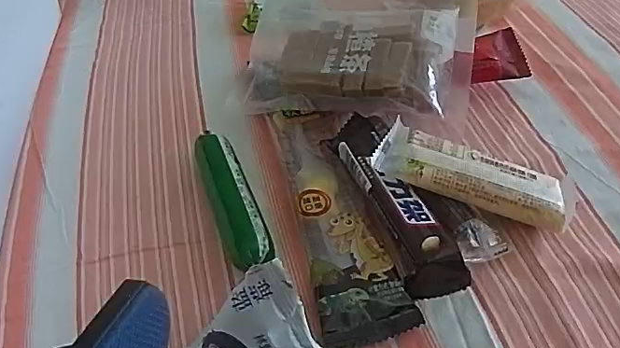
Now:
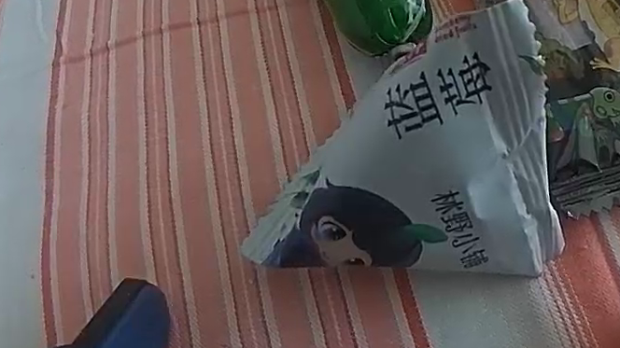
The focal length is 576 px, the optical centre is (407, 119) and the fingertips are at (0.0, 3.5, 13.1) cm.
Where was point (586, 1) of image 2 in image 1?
[356, 241]
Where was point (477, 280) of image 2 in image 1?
out of view
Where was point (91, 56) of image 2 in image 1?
[99, 261]
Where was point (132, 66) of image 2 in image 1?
[123, 269]
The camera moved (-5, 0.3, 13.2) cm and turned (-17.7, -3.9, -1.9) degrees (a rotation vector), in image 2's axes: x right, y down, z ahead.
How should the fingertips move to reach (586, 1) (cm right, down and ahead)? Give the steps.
Match in image 1: (356, 241)
Lens distortion: small
With the camera's turn undone = (356, 241) rotated by (17.7, 3.9, 1.9) degrees = (395, 60)
Parallax in x = 395 − 586 = -191 px
Pixels from centre = 395 − 407 = -12 px
Depth = (focal length × move right − pixels from centre × move ahead) / parallax = (576 × (-5) − (-12) × 13.2) / (-191) = (-2880 − (-158.4)) / (-191) = -2721.6 / (-191) = 14.2 cm
Right of the camera ≈ 4.6 cm
Down from the camera ≈ -3.1 cm
Offset = (right, down, depth) − fingertips = (4.6, -3.1, 14.2) − (0.0, 3.5, 13.1) = (4.6, -6.6, 1.1) cm
Between the fingers? no
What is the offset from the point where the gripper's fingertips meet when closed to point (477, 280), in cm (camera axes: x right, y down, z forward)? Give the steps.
Match in image 1: out of view, so can't triangulate
Depth ≈ 11.3 cm
Right of the camera = (x − centre x) × depth / focal length = (477 − 407) × 11.3 / 576 = 1.4 cm
Down from the camera = (y − centre y) × depth / focal length = (280 − 119) × 11.3 / 576 = 3.2 cm
Offset = (right, down, depth) − fingertips = (1.4, 3.2, 11.3) − (0.0, 3.5, 13.1) = (1.4, -0.3, -1.8) cm
Between the fingers? yes
